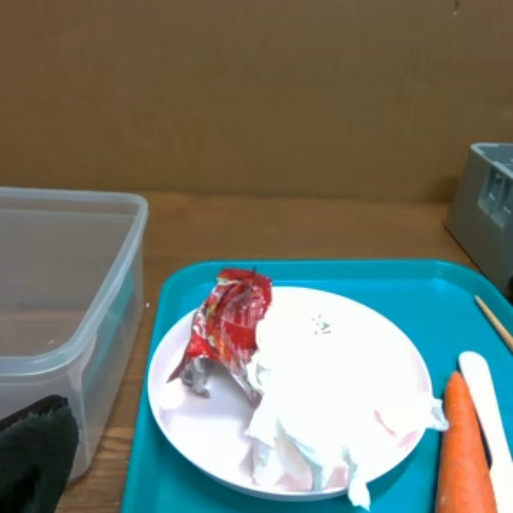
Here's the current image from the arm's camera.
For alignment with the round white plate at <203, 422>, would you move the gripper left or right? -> left
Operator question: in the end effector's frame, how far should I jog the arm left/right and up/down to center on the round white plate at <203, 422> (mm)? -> left: 58 mm; down: 145 mm
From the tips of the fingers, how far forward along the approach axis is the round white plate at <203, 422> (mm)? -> 141 mm
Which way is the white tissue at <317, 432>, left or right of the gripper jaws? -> right
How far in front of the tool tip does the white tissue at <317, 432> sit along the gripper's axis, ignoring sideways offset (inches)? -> 4.2 in
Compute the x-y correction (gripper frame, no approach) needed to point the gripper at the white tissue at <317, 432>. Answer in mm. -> right: 10 mm; down: 116 mm
